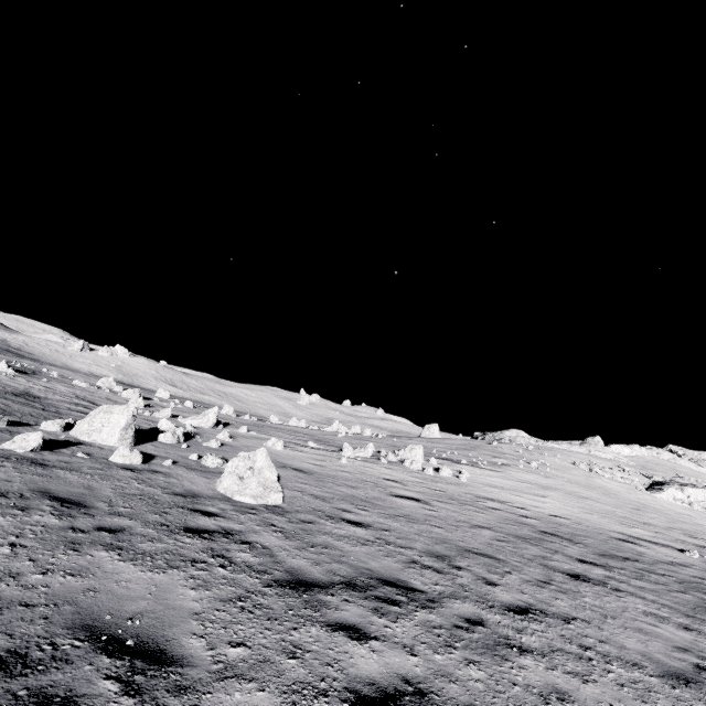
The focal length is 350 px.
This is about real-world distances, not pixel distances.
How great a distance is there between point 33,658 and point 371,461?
19390 mm

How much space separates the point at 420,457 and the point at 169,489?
19704 millimetres

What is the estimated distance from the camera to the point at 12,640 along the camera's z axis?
9.75 feet

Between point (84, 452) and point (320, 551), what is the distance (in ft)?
23.8

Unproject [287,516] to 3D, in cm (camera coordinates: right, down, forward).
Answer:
(-155, 386, 831)

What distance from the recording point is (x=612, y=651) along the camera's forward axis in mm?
5562

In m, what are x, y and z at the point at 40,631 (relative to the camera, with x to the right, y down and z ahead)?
(-2.78, 2.48, 3.14)

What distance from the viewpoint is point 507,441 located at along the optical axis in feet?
156

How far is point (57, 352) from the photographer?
6656cm

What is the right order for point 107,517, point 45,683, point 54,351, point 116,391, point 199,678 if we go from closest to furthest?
point 45,683
point 199,678
point 107,517
point 116,391
point 54,351

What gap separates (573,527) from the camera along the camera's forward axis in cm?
1534

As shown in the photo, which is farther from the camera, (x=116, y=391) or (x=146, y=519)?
(x=116, y=391)

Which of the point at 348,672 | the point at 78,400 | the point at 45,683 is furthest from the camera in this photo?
the point at 78,400

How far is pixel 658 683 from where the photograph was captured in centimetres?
494

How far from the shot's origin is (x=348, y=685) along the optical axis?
136 inches

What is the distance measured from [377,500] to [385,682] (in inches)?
356

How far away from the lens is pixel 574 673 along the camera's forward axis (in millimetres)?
4676

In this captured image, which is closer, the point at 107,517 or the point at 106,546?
the point at 106,546

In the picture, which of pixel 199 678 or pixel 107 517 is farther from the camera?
pixel 107 517

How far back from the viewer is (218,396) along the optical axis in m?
77.6

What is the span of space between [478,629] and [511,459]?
1378 inches

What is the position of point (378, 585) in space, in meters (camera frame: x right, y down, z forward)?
(0.43, 3.86, 5.88)

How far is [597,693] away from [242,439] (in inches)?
714
